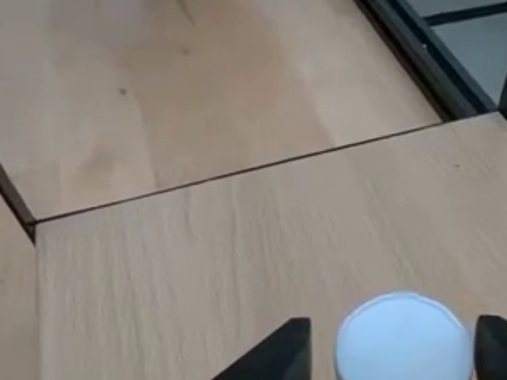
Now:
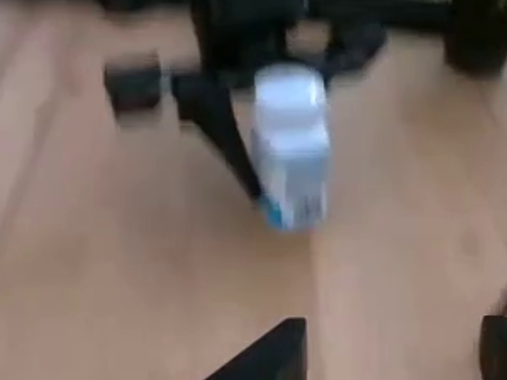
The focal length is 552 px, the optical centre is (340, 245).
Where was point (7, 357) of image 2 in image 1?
out of view
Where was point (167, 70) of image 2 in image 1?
out of view
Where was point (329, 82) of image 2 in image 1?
out of view
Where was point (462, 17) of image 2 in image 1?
out of view
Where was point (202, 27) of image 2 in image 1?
out of view
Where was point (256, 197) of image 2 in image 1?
out of view
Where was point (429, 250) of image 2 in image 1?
[32, 192]
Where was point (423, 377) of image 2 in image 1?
out of view
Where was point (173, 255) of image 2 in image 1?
out of view
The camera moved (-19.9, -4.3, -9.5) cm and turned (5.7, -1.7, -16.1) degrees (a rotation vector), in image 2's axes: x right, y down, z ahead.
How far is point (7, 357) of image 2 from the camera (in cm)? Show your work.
Match in image 1: out of view, so can't triangulate
Depth by eye ≈ 27.7 cm
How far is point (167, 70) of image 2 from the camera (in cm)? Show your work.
Match in image 1: out of view, so can't triangulate
Depth by eye ≈ 33.0 cm
